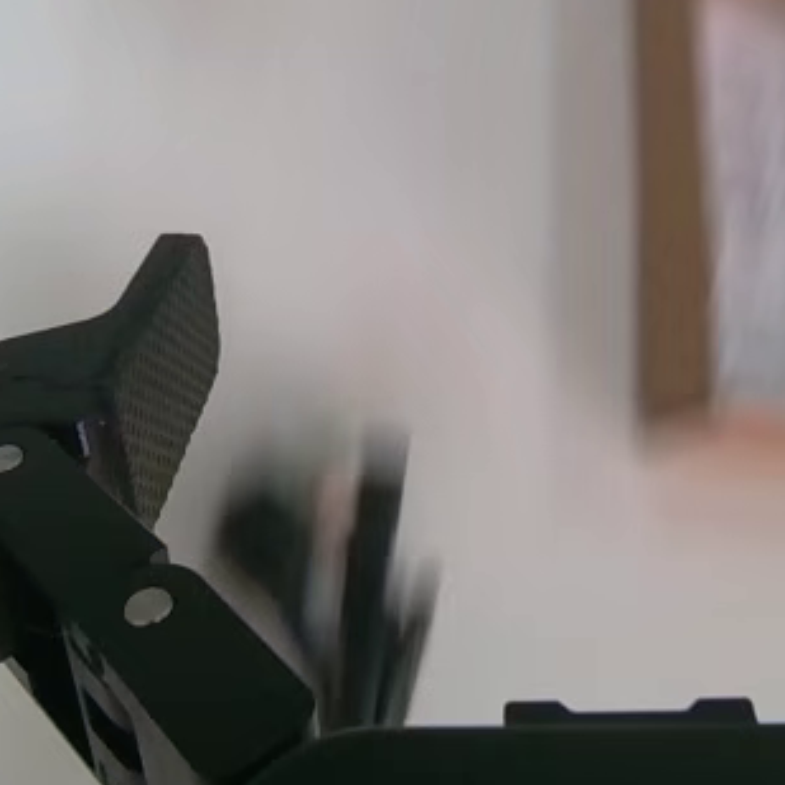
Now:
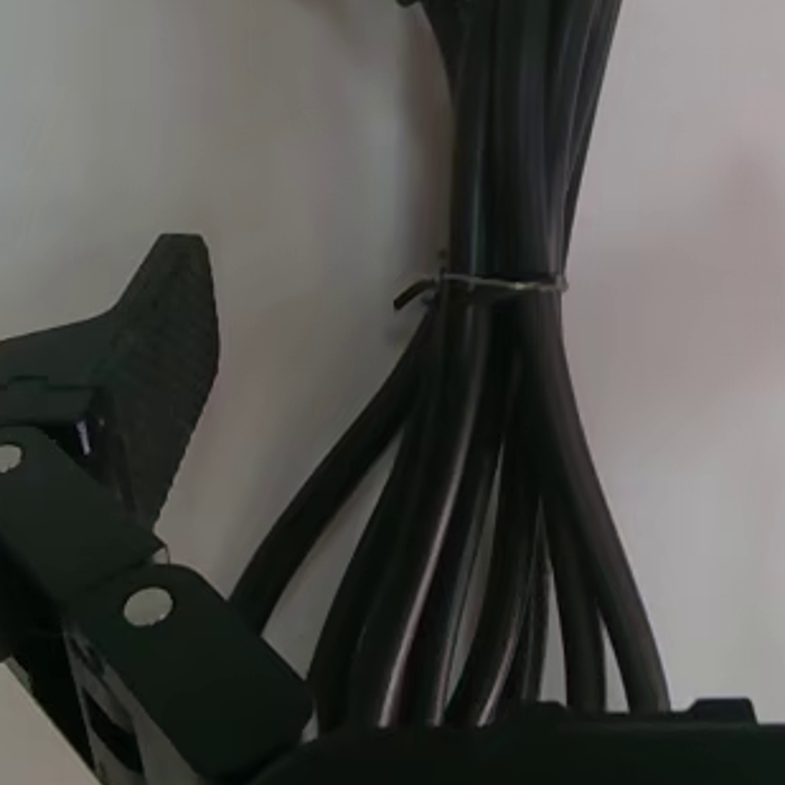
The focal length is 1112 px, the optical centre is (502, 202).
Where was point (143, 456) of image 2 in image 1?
on the gripper
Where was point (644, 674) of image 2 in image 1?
out of view
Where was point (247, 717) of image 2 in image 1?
on the gripper
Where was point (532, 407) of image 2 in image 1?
out of view
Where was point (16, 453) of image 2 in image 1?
on the gripper
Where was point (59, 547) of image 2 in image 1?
on the gripper
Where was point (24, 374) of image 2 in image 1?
on the gripper
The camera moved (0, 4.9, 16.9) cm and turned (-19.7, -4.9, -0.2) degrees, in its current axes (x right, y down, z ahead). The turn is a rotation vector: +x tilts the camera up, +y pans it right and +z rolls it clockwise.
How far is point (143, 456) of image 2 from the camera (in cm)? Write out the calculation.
Same point in image 1: it moves with the camera, so can't triangulate
Depth by eye ~ 11.9 cm
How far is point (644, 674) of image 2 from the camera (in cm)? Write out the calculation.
Same point in image 1: out of view, so can't triangulate
Depth by eye ~ 16.4 cm
